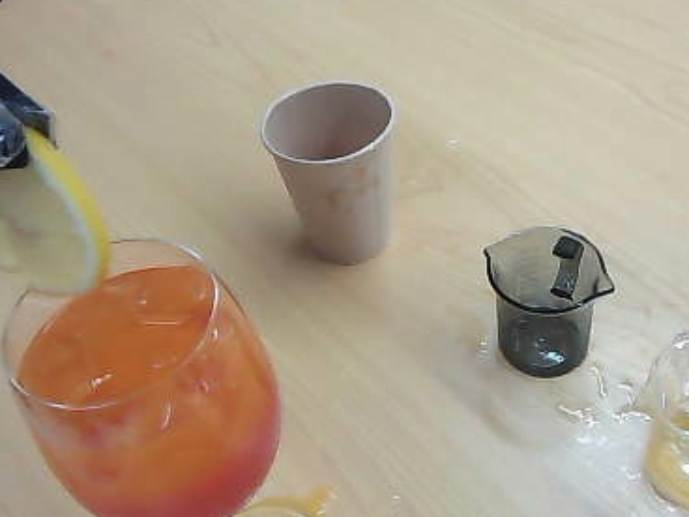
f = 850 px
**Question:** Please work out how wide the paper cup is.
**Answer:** about 6.3 centimetres

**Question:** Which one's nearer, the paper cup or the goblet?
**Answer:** the goblet

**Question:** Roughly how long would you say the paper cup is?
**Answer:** about 10.7 centimetres

